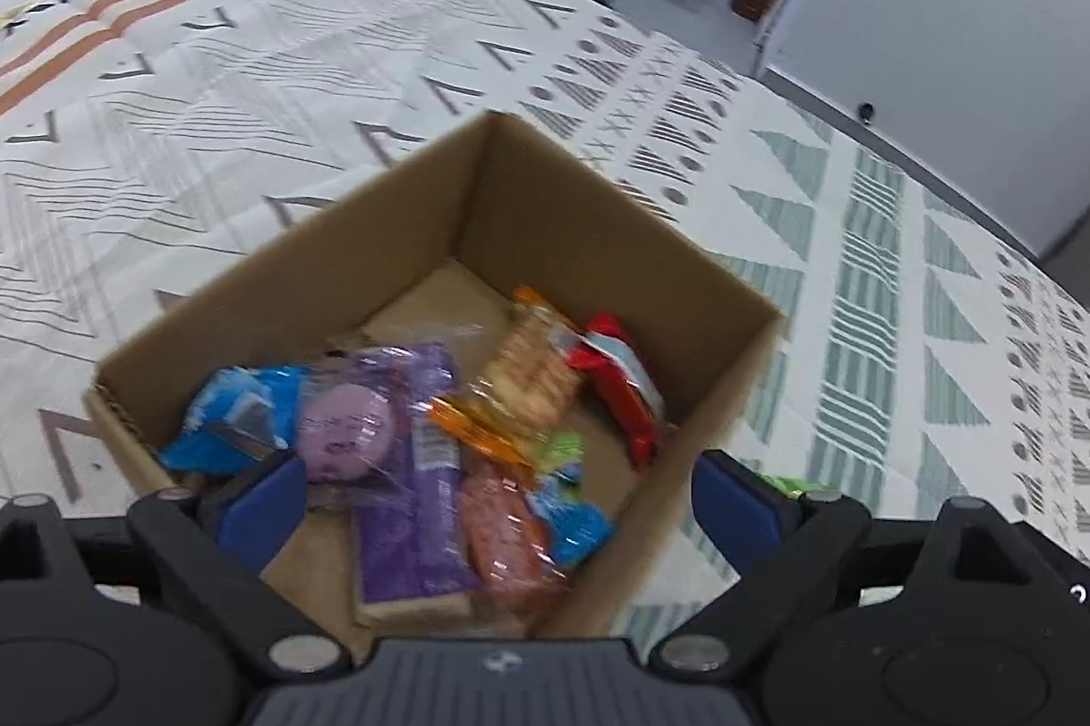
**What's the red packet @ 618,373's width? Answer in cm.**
2.4 centimetres

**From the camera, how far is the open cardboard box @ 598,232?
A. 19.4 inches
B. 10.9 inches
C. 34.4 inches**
B. 10.9 inches

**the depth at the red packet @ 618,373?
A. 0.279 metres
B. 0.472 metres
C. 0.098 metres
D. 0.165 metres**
A. 0.279 metres

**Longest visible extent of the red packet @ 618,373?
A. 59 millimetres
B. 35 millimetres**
A. 59 millimetres

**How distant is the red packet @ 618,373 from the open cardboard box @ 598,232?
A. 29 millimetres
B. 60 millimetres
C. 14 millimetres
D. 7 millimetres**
B. 60 millimetres

